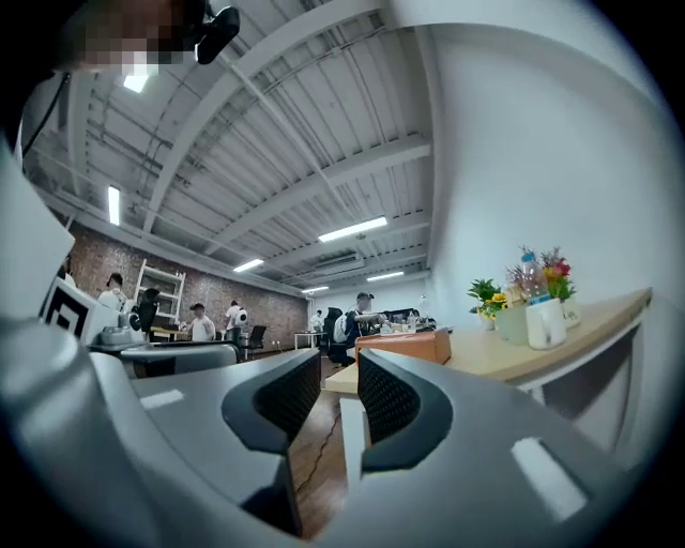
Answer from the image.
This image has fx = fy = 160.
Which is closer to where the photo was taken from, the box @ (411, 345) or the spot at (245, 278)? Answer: box @ (411, 345)
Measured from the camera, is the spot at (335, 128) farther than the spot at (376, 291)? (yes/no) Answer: No
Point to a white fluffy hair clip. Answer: No white fluffy hair clip in view
